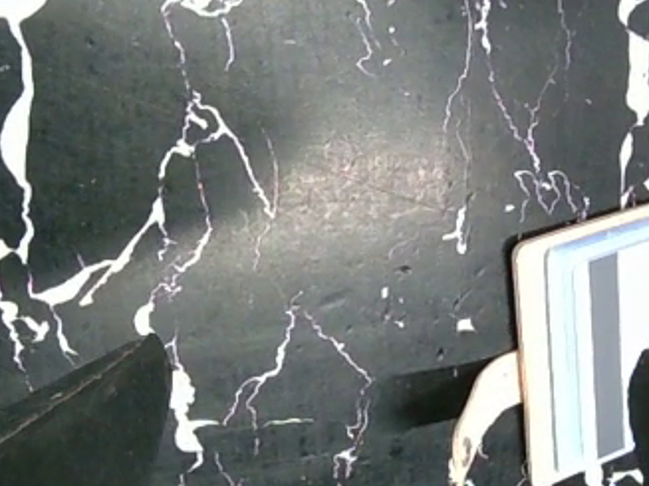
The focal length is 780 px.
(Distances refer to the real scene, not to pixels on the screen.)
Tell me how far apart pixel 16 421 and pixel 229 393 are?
14.1 centimetres

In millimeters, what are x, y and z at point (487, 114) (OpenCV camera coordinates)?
(52, -41, 243)

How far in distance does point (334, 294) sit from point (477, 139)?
0.067 meters

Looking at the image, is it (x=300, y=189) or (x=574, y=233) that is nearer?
(x=300, y=189)

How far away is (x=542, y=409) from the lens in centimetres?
27.9

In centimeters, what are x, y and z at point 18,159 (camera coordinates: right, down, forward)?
(-7.7, -2.1, 20.7)

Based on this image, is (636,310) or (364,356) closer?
(364,356)

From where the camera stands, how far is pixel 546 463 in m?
0.289

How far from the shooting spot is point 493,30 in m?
0.236

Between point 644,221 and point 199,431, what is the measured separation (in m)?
0.167

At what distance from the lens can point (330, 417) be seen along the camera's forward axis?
0.259 meters

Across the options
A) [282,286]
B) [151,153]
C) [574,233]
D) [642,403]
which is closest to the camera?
[642,403]

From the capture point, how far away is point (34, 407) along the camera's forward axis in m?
0.112

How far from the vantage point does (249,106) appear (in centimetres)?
22.0

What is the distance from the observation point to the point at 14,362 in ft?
0.729

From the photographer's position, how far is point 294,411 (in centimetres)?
25.4

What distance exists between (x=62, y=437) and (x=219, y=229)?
123 millimetres

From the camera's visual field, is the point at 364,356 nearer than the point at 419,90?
No

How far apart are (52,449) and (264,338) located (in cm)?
13.8

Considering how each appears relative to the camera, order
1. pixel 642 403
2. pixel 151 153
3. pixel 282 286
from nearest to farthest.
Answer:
pixel 642 403, pixel 151 153, pixel 282 286

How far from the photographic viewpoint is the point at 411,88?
233 millimetres

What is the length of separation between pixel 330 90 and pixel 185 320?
7.9 centimetres

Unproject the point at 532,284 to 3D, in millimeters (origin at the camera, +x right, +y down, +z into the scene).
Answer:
(72, 14, 261)
